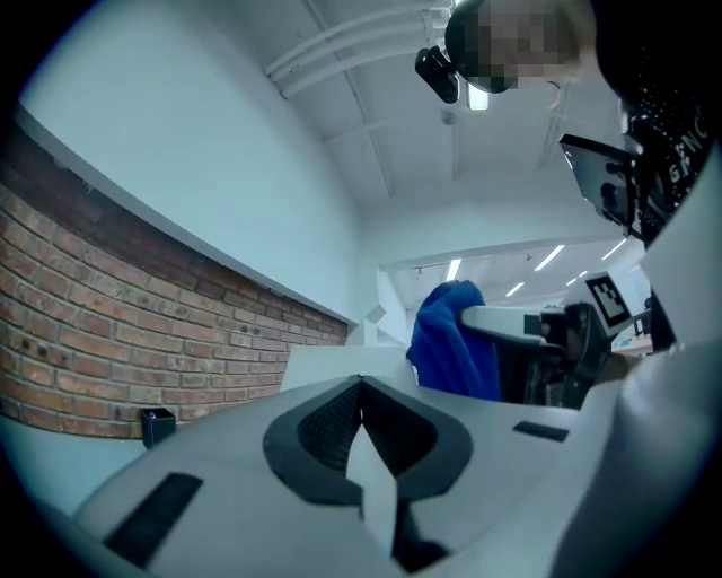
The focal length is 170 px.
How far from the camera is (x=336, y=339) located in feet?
4.992

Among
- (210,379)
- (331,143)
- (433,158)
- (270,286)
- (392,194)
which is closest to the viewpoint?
(210,379)

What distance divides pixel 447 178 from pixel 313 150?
6.114 ft

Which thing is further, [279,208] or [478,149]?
[478,149]

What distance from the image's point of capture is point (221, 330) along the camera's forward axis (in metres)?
0.590

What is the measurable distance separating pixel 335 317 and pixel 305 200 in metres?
0.958

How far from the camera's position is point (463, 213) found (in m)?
1.816

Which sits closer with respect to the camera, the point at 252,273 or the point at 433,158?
the point at 252,273

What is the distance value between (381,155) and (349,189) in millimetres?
602

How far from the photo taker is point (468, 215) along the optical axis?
1.786 meters

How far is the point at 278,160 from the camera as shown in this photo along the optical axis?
825 millimetres

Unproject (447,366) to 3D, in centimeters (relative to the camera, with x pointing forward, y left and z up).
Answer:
(13.6, -8.0, -6.8)

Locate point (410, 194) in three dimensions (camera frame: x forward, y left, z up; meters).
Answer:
(2.183, -0.727, 1.370)

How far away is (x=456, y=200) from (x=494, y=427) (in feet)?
8.351

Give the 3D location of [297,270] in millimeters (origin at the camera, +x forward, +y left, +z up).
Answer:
(931, 349, 117)

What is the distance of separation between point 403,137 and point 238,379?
8.415ft

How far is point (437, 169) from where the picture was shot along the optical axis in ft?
6.239

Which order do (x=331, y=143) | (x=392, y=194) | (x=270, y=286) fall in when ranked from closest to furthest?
(x=270, y=286), (x=331, y=143), (x=392, y=194)

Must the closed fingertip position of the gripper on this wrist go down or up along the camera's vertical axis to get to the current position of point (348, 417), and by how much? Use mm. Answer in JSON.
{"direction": "down", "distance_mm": 23}

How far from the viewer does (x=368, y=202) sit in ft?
7.689

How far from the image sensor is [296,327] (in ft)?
3.421

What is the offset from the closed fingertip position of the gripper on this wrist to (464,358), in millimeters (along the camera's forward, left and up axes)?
(17, -82, -4)

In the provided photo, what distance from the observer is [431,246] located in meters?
1.846

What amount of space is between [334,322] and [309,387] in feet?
4.815

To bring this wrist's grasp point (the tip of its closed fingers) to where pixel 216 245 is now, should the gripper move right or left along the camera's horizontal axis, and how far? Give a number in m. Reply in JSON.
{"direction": "left", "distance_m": 0.515}

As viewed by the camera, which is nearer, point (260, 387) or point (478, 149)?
point (260, 387)

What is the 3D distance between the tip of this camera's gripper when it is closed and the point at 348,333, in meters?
1.689
